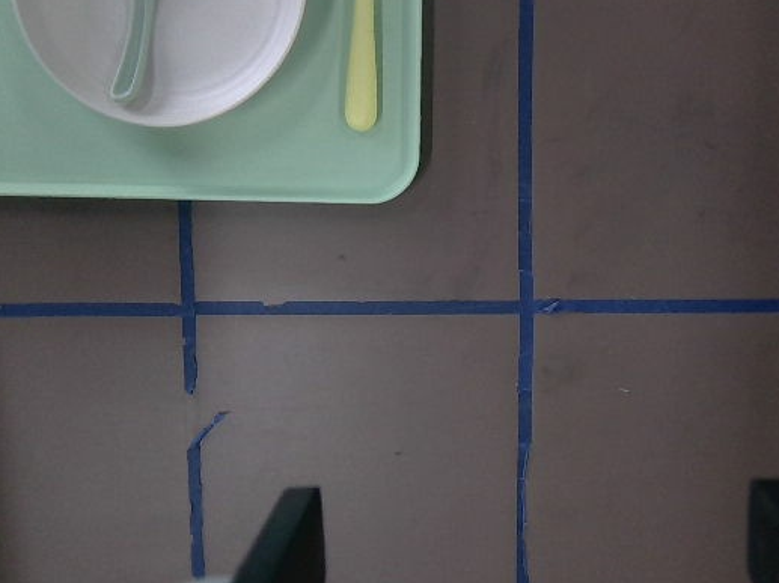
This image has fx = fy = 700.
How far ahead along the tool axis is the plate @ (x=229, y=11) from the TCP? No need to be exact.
Close to 34cm.

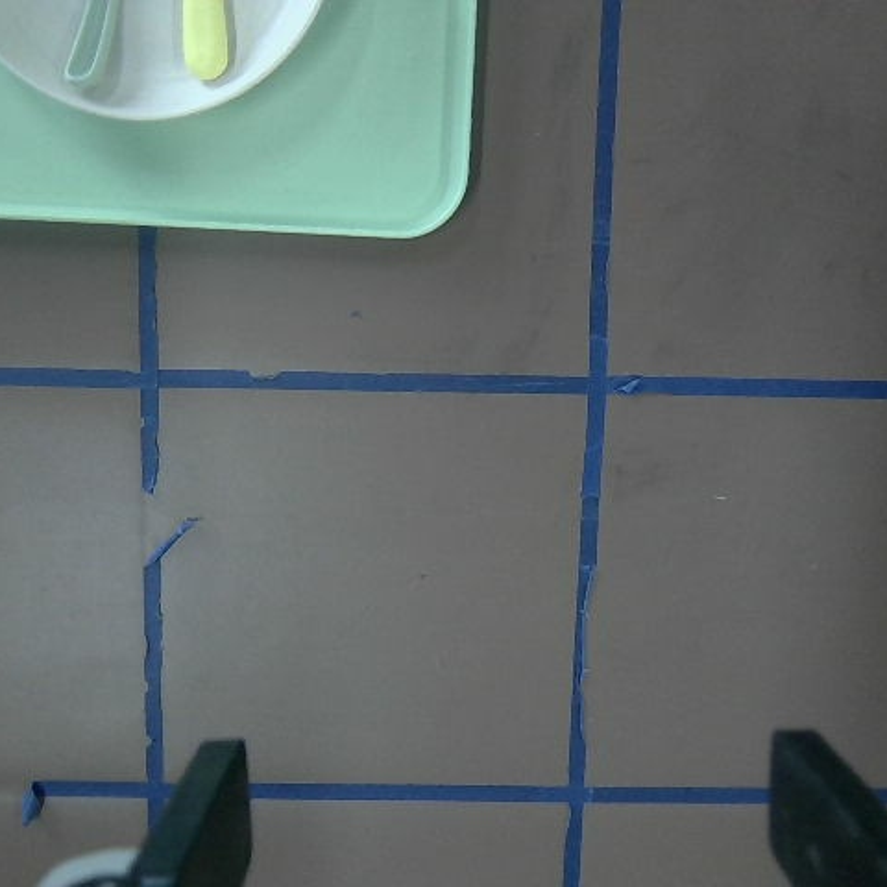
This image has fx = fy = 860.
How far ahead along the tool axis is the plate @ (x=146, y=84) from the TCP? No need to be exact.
Close to 31cm.

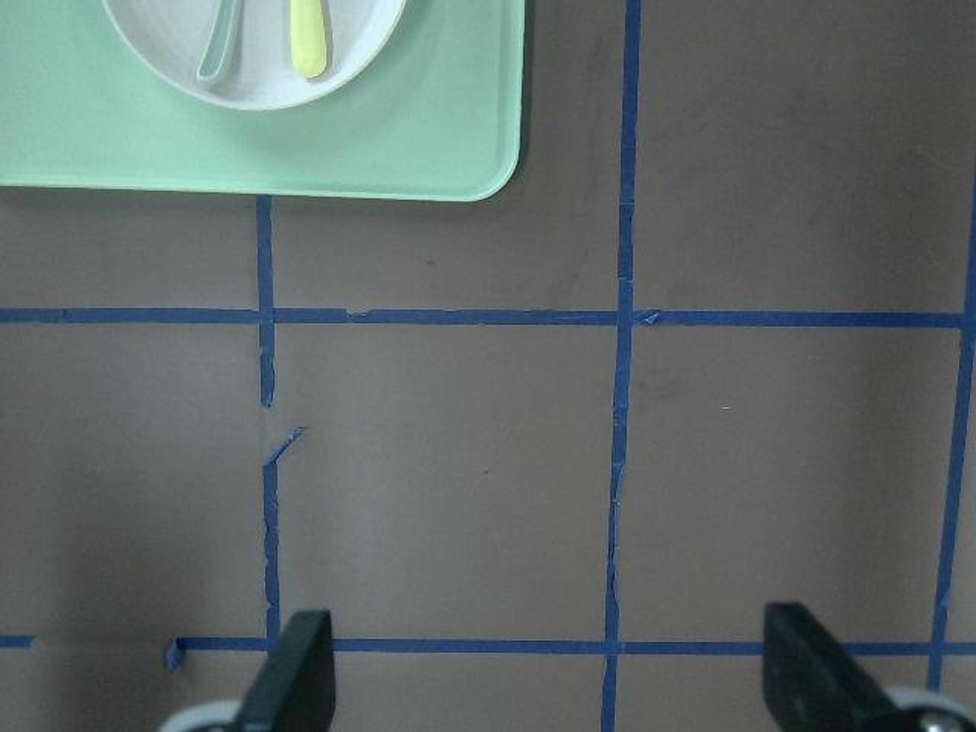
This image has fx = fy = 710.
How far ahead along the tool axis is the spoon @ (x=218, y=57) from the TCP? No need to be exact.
Close to 32cm.

